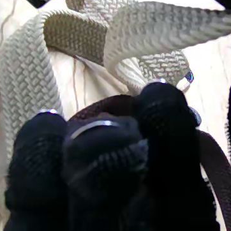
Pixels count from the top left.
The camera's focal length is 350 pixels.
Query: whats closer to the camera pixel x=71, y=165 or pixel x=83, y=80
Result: pixel x=71, y=165
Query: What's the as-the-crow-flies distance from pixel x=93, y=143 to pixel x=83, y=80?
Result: 210 millimeters
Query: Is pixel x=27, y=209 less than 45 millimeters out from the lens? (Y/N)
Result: N
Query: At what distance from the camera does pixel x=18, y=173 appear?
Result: 99 millimeters
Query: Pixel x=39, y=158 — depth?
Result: 96 millimeters
